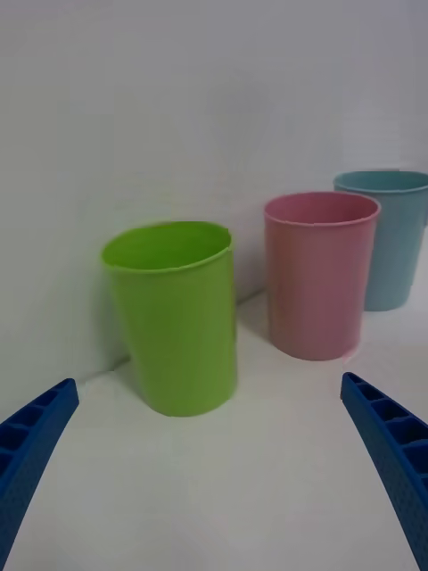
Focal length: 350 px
Compute the depth of the light blue bin near (405, 201) in camera coordinates. In meters, please. Somewhere near 0.539 meters.
What does the pink bin near (318, 260) measure across? In meters, please. 0.142 meters
Could you estimate how far the pink bin near (318, 260) is from the camera? In meters, please. That's 0.462 meters.
how big is the pink bin near (318, 260) lengthwise
In meters, please. I make the pink bin near (318, 260) about 0.266 meters.
